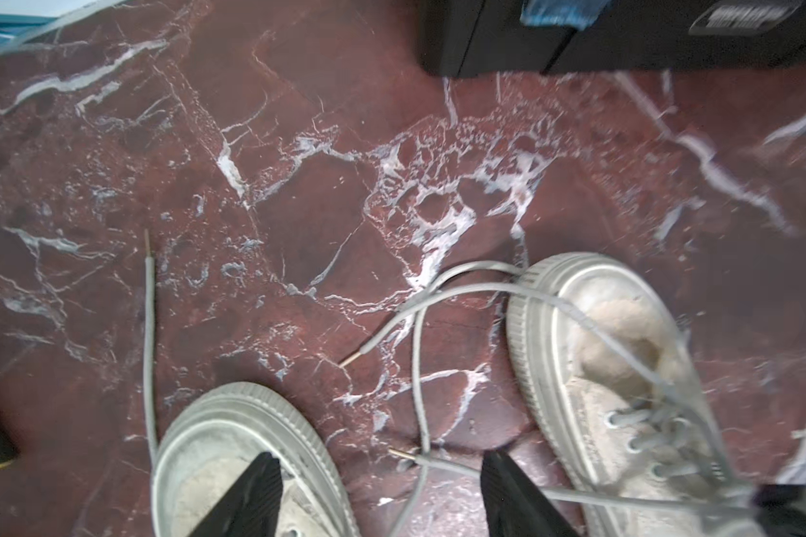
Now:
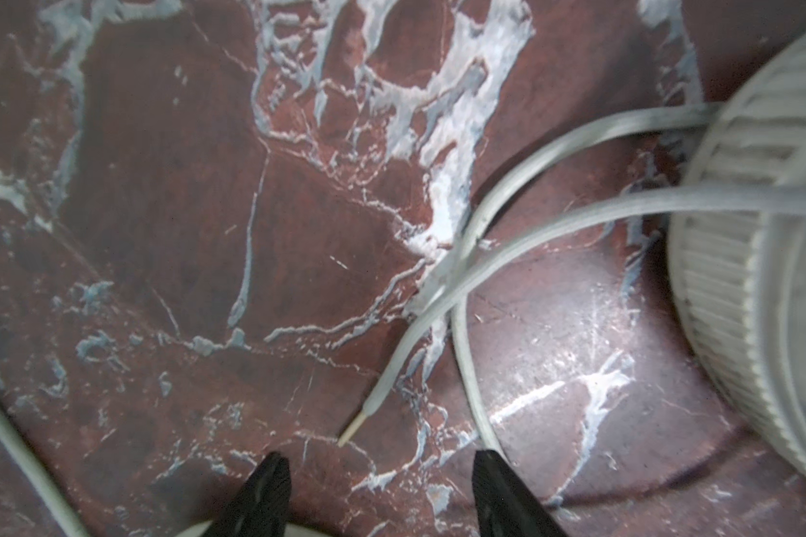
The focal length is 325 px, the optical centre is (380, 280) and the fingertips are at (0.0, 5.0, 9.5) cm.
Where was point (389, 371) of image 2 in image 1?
[378, 335]
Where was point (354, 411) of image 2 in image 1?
[353, 351]
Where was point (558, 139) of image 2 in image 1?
[475, 261]
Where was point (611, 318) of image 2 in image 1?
[483, 345]
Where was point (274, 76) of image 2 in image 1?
[378, 196]
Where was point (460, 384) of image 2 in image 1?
[410, 354]
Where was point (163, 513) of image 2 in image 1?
[209, 381]
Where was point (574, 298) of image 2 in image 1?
[469, 330]
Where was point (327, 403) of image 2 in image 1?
[341, 342]
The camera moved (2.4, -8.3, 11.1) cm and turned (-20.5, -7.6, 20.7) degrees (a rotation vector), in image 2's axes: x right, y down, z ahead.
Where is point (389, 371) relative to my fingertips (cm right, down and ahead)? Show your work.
Same point in image 1: (378, 335)
Lens distortion: small
Without the rotation = (378, 335) rotated by (20.5, 7.6, -20.7) degrees = (420, 209)
Shift in y = 209 - 371 = -162 px
Pixels from centre = 209 - 280 = -71 px
Depth = (focal length * move down - pixels from centre * move ahead) / shift = (325 * (-8.3) - (-71) * 11.1) / (-162) = (-2697.5 - (-788.1)) / (-162) = -1909.4 / (-162) = 11.8 cm
Right of the camera ≈ 0.3 cm
Down from the camera ≈ 3.1 cm
Offset = (right, down, depth) - fingertips = (0.3, 3.1, 11.8) - (0.0, 5.0, 9.5) = (0.3, -1.9, 2.3) cm
Would the fingertips close on that exact spot? no
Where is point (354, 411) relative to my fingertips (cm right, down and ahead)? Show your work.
Same point in image 1: (353, 351)
Lens distortion: small
Without the rotation = (353, 351) rotated by (20.5, 7.6, -20.7) degrees = (401, 233)
Shift in y = 233 - 411 = -178 px
Pixels from centre = 233 - 280 = -47 px
Depth = (focal length * move down - pixels from centre * move ahead) / shift = (325 * (-8.3) - (-47) * 11.1) / (-178) = (-2697.5 - (-521.7)) / (-178) = -2175.8 / (-178) = 12.2 cm
Right of the camera ≈ -1.0 cm
Down from the camera ≈ 4.6 cm
Offset = (right, down, depth) - fingertips = (-1.0, 4.6, 12.2) - (0.0, 5.0, 9.5) = (-1.0, -0.4, 2.7) cm
Would the fingertips close on that exact spot? no
